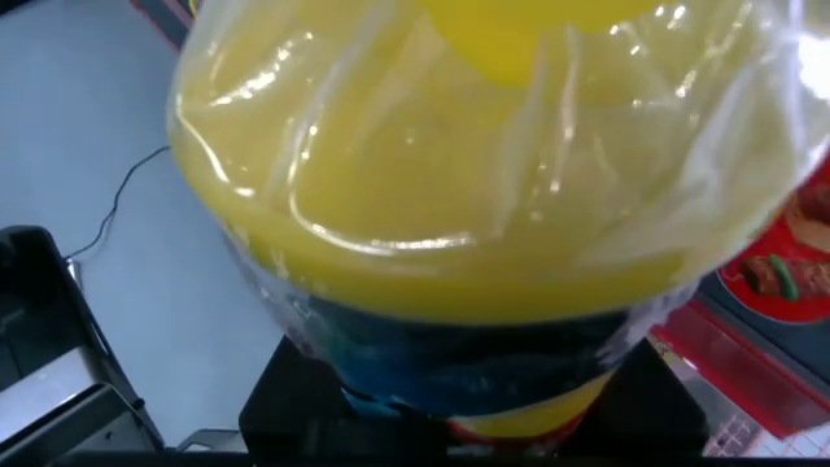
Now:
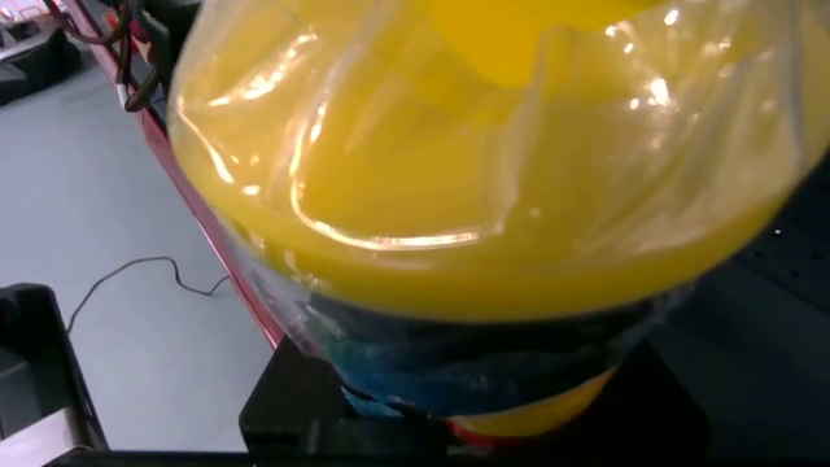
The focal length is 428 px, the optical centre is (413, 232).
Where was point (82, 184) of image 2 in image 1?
[100, 83]
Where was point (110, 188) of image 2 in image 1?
[129, 86]
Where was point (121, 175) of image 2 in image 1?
[136, 73]
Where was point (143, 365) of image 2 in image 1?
[184, 234]
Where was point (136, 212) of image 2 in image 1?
[157, 106]
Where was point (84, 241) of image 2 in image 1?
[113, 134]
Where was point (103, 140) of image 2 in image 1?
[113, 41]
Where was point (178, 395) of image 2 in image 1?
[219, 256]
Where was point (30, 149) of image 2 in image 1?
[42, 52]
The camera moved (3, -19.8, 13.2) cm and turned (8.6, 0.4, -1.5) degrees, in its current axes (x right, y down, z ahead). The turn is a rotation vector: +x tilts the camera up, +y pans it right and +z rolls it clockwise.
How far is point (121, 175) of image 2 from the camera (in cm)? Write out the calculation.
In image 1: (136, 73)
Lens distortion: small
Corrected for the turn = (136, 73) rotated by (-8.6, -0.4, 1.5) degrees = (147, 135)
Shift in y = 135 − 175 = -40 px
Pixels from centre = 135 − 232 = -97 px
Depth = (focal length × move down − pixels from centre × move ahead) / shift = (428 × (-19.8) − (-97) × 13.2) / (-40) = (-8474.4 − (-1280.4)) / (-40) = -7194 / (-40) = 179.8 cm
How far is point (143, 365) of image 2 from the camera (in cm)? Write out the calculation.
In image 1: (184, 234)
Lens distortion: small
Corrected for the turn = (184, 234) rotated by (-8.6, -0.4, 1.5) degrees = (177, 293)
Shift in y = 293 − 365 = -72 px
Pixels from centre = 293 − 232 = 61 px
Depth = (focal length × move down − pixels from centre × move ahead) / shift = (428 × (-19.8) − 61 × 13.2) / (-72) = (-8474.4 − 805.2) / (-72) = -9279.6 / (-72) = 128.9 cm
